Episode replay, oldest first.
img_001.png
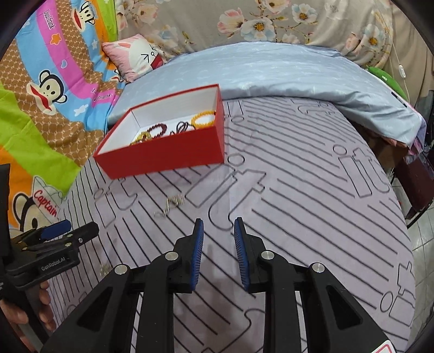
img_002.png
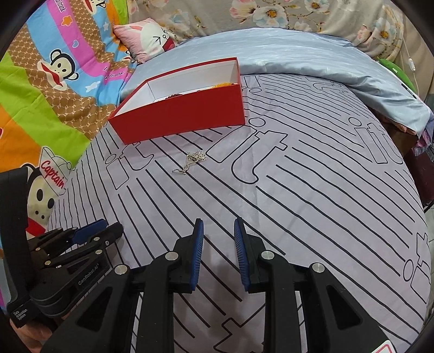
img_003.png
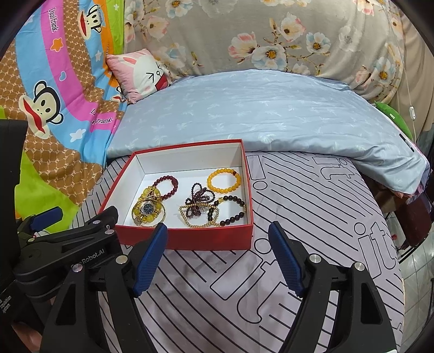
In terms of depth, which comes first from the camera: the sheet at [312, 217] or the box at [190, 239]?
The closer one is the box.

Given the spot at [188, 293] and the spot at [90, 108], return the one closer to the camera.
The spot at [188, 293], by the look of it.

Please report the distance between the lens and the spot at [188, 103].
The depth is 0.588 metres.

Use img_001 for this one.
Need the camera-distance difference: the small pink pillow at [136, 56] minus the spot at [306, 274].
Approximately 0.626 metres.

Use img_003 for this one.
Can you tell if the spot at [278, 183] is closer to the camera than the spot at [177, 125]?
yes

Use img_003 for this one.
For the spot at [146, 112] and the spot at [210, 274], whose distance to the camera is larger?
The spot at [146, 112] is the farther one.

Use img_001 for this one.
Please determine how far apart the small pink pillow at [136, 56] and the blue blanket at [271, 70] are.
It comes to 0.794 metres.

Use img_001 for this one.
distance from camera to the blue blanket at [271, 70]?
Its depth is about 0.438 metres.

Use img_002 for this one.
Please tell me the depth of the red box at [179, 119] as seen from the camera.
That's 0.237 metres.

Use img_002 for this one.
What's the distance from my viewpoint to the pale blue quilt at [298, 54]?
Depth: 0.366 metres.

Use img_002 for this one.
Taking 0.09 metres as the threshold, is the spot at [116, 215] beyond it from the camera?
yes

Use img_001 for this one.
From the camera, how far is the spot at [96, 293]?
Maybe 0.046 metres.

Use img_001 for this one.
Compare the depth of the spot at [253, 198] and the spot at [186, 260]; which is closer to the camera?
The spot at [186, 260], it seems.

